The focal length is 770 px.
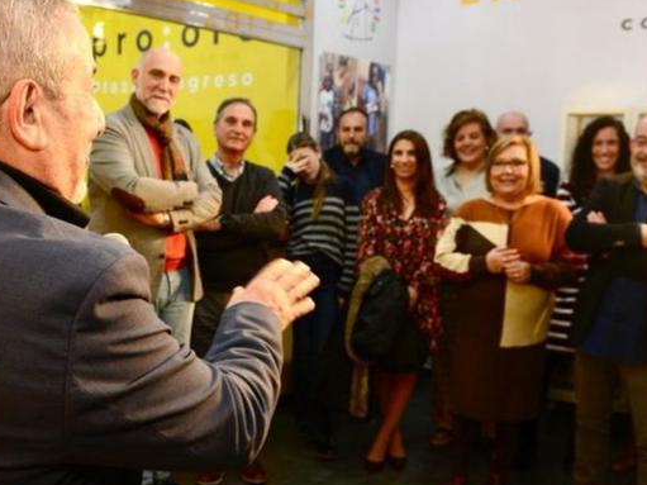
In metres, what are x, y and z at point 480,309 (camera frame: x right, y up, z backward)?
(0.63, -0.27, -3.19)

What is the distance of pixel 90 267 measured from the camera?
0.81 meters

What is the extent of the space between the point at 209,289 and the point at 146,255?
629mm

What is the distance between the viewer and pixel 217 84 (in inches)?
184

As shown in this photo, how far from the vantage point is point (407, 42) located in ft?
17.9

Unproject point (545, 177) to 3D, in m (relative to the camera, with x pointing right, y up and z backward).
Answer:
(1.18, 0.34, -4.29)

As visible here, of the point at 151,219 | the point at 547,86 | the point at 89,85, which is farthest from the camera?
the point at 547,86

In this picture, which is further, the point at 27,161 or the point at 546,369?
the point at 546,369

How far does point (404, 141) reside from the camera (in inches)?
140

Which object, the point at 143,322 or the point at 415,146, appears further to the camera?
the point at 415,146

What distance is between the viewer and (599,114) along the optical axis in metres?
4.89

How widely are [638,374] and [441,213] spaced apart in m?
1.07

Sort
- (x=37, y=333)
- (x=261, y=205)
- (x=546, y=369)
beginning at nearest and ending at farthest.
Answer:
(x=37, y=333), (x=261, y=205), (x=546, y=369)

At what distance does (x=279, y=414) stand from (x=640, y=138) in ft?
8.03

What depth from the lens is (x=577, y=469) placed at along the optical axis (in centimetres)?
318

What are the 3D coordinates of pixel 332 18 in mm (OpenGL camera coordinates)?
(46, 1373, -4782)

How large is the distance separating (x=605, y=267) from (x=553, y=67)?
7.84 ft

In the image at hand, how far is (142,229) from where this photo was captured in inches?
113

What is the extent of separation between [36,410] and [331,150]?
11.5 ft

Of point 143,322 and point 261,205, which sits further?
point 261,205

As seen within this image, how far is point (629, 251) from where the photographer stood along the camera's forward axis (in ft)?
9.47

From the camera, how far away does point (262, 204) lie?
3452 mm

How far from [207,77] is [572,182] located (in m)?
2.16
